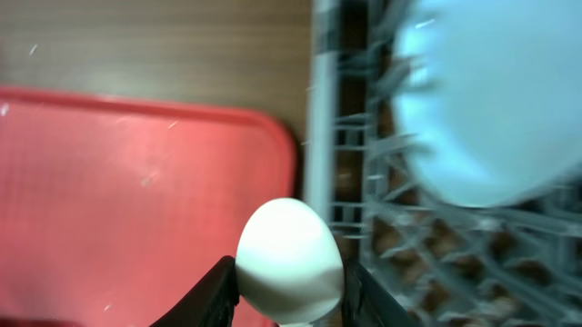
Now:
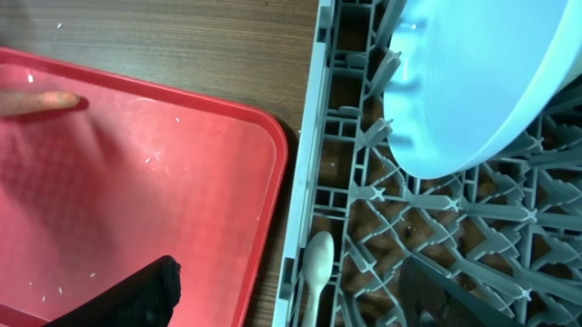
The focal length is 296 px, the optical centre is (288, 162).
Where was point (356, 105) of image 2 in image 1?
[363, 110]
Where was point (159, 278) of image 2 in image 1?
on the gripper
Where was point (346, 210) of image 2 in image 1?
[362, 225]
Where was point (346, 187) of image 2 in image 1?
[360, 200]
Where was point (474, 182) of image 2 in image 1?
hidden
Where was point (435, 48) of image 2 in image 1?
[451, 44]
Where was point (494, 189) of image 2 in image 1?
hidden
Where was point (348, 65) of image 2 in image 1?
[352, 67]
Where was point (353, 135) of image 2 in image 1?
[363, 143]
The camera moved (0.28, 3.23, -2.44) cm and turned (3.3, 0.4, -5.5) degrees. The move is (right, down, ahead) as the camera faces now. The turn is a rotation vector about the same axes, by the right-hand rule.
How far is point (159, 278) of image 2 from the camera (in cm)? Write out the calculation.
Match in image 1: it moves with the camera, so can't triangulate
Depth ≈ 8.1 cm
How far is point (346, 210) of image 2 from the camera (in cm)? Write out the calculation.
Match in image 1: (362, 225)
Lens distortion: small
Without the rotation = (362, 225) rotated by (-3.3, -0.4, 5.5) degrees = (354, 250)
Shift in y = 250 - 210 = 40 px
Pixels from centre = 250 - 162 = 88 px
Depth = (focal length · move down - pixels from centre · move ahead) / shift = (296 · 3.23 - 88 · (-2.44)) / 40 = (956.08 - (-214.72)) / 40 = 1170.8 / 40 = 29.3 cm
